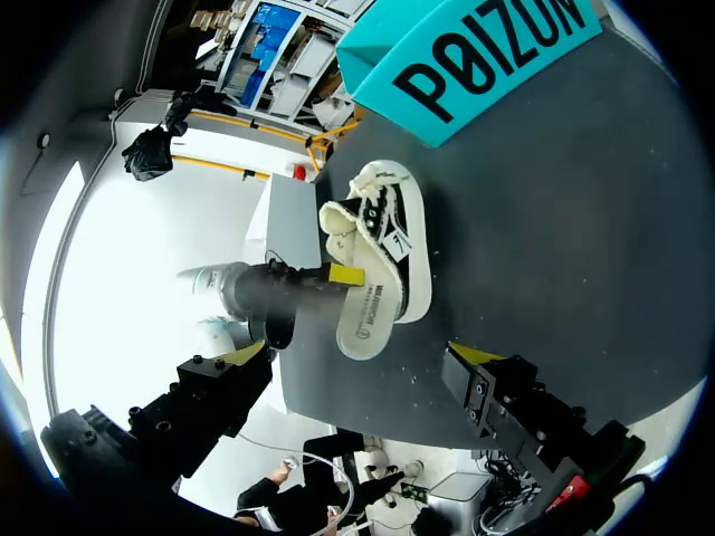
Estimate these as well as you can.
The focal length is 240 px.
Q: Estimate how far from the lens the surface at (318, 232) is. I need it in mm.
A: 613
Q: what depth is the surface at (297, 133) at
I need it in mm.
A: 2115
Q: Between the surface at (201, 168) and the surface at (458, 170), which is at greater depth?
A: surface at (201, 168)
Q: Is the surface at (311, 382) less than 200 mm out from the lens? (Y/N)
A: N
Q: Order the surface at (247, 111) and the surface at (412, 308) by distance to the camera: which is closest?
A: surface at (412, 308)
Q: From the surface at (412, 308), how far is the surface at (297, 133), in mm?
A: 2427
